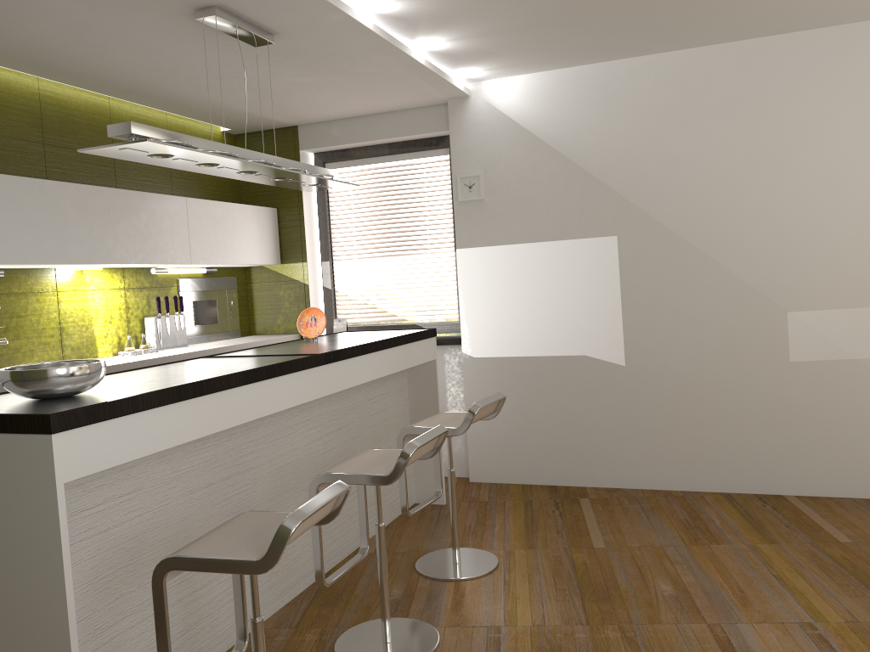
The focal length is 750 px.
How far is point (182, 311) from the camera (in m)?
5.013
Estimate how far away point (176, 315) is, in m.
4.965
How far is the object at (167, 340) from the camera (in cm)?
493.6
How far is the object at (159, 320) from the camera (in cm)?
481.8
